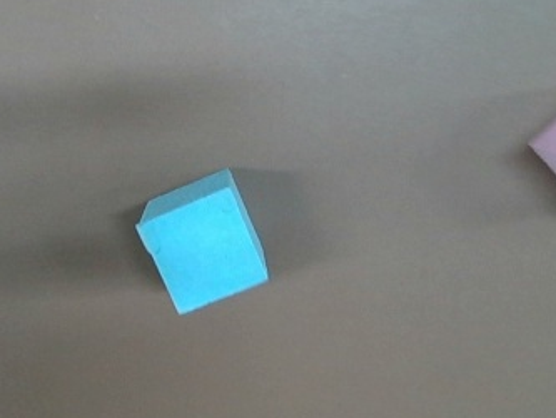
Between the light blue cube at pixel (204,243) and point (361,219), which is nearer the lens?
The light blue cube at pixel (204,243)
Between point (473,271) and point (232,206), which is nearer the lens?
Point (232,206)
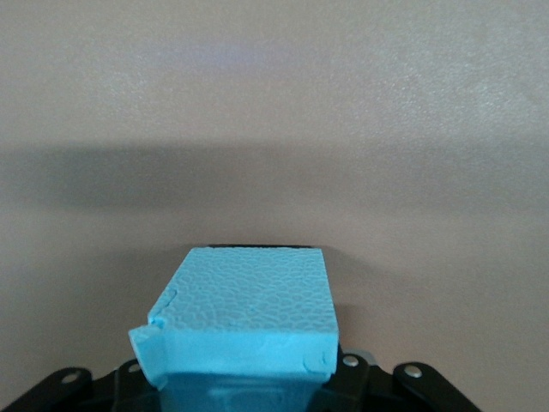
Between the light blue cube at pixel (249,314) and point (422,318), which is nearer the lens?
The light blue cube at pixel (249,314)
